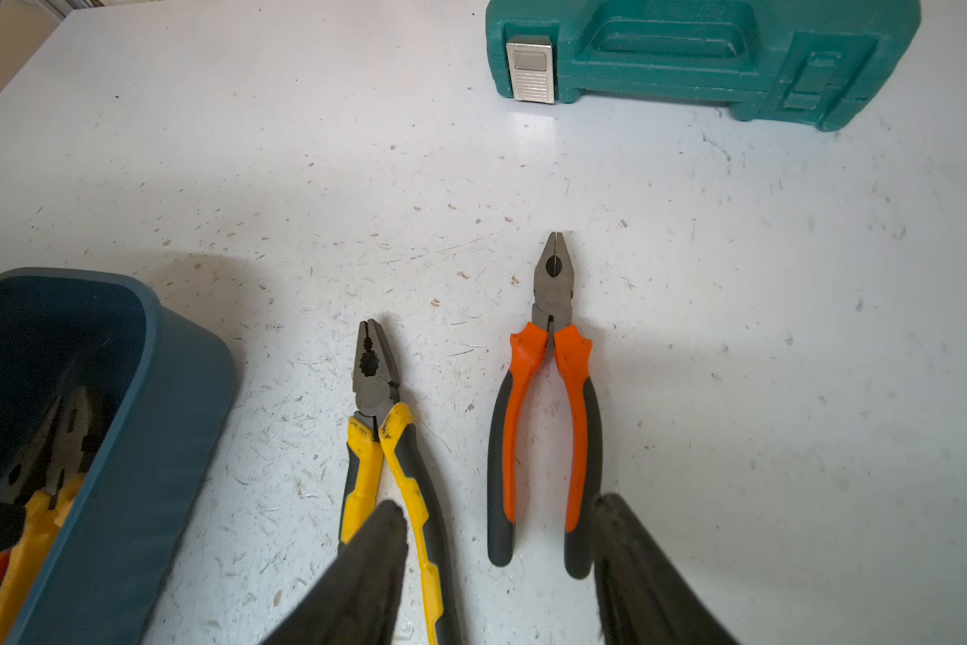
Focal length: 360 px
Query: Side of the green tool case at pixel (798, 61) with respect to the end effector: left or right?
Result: right
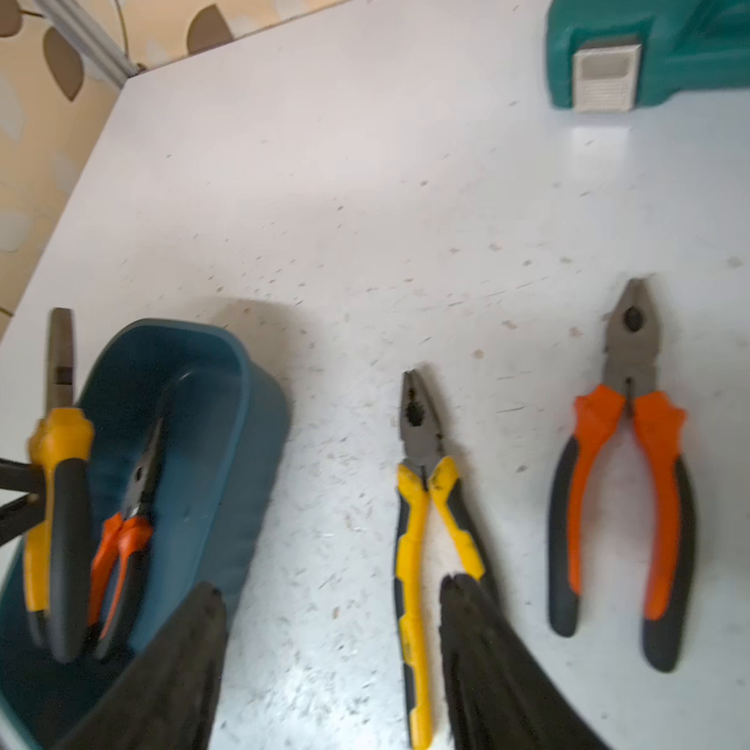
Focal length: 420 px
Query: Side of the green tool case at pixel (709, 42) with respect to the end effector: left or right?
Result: right
